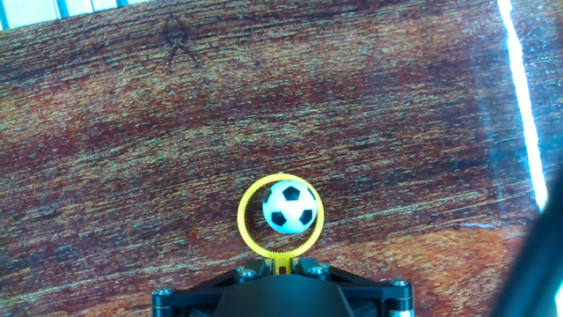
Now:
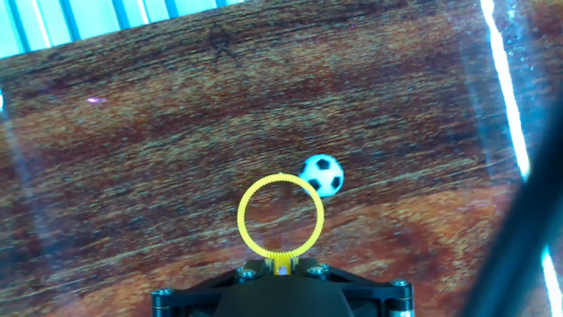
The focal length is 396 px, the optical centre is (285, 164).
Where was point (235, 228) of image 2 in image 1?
[183, 265]
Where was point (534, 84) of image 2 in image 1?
[560, 104]
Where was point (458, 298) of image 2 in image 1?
out of view
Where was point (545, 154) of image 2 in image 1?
out of view
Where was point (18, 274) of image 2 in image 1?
out of view
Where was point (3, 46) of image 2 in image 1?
out of view
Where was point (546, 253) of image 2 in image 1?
out of view
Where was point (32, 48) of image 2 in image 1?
out of view
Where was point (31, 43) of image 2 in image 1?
out of view
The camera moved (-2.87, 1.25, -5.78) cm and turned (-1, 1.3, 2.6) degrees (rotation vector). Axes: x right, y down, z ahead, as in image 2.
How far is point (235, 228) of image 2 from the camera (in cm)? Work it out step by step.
Same point in image 1: (183, 265)
Lens distortion: small
Corrected for the turn = (183, 265) rotated by (1, -1.3, -2.6) degrees = (178, 263)
Parallax in x = 178 − 235 = -57 px
Pixels from centre = 178 − 285 = -107 px
Depth = (focal length × move right − pixels from centre × move ahead) ÷ parallax = (396 × (-2.87) − (-107) × (-5.78)) ÷ (-57) = (-1136.52 − 618.46) ÷ (-57) = -1754.98 ÷ (-57) = 30.8 cm
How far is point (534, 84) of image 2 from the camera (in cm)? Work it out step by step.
Same point in image 1: (560, 104)
Lens distortion: small
Corrected for the turn = (560, 104) rotated by (1, -1.3, -2.6) degrees = (545, 86)
Parallax in x = 545 − 534 = 11 px
Pixels from centre = 545 − 285 = 260 px
Depth = (focal length × move right − pixels from centre × move ahead) ÷ parallax = (396 × (-2.87) − 260 × (-5.78)) ÷ 11 = (-1136.52 − (-1502.8)) ÷ 11 = 366.28 ÷ 11 = 33.3 cm
